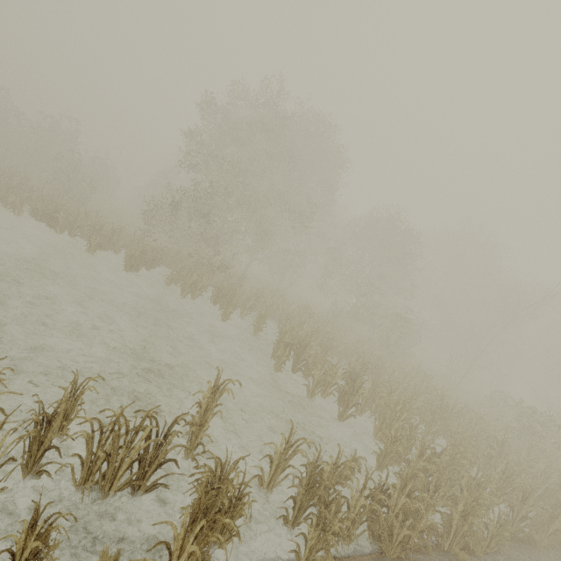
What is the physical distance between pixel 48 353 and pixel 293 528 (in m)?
7.43

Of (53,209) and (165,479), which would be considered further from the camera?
(53,209)

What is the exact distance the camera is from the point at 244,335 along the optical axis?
48.6 feet

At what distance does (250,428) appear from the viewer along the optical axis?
8.27 metres

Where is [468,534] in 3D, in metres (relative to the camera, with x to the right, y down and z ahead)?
(4.48, 6.05, 6.68)

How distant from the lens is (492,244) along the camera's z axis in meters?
30.1

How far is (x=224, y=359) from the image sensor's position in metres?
11.5

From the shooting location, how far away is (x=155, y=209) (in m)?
20.0

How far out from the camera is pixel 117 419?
4492 millimetres

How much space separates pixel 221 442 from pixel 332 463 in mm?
2853

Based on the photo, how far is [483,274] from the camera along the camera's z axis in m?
30.9

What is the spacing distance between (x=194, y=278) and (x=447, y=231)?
30.5m

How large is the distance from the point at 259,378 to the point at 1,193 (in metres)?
18.4

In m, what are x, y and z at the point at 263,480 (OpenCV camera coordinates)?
(-0.37, 4.35, 6.09)

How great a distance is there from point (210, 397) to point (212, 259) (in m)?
13.0

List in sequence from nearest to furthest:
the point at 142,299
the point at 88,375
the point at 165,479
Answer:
the point at 165,479, the point at 88,375, the point at 142,299

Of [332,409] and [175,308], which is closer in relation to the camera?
[332,409]

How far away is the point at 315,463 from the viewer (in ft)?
21.0

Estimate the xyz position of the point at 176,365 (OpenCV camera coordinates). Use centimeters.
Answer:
(-356, 293, 962)

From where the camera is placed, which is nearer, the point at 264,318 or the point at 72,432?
the point at 72,432

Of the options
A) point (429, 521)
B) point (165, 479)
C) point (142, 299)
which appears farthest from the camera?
point (142, 299)
